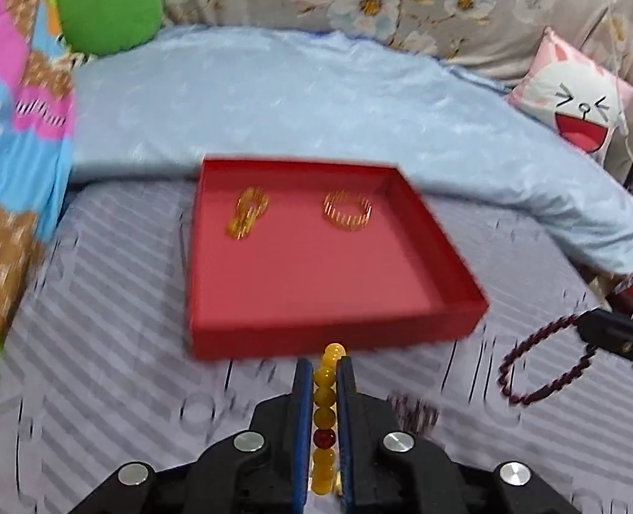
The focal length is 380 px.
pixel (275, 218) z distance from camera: 16.7 inches
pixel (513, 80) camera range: 43.2 inches
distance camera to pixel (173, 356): 10.9 inches
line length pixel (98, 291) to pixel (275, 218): 8.2 inches
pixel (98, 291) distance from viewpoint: 12.0 inches
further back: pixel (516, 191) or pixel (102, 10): pixel (102, 10)
